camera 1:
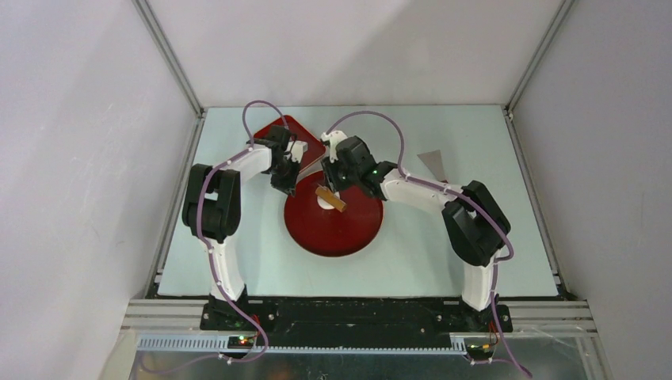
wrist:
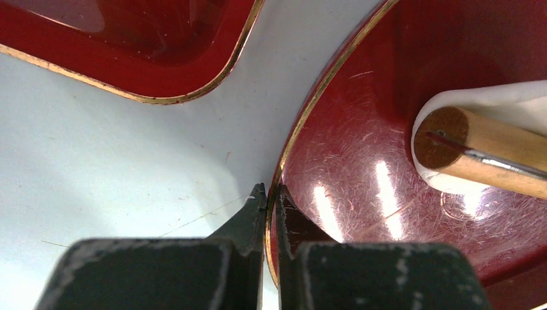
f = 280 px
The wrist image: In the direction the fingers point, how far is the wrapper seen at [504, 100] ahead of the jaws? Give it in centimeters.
2.3 cm
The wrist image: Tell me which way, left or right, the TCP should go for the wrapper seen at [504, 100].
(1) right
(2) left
1
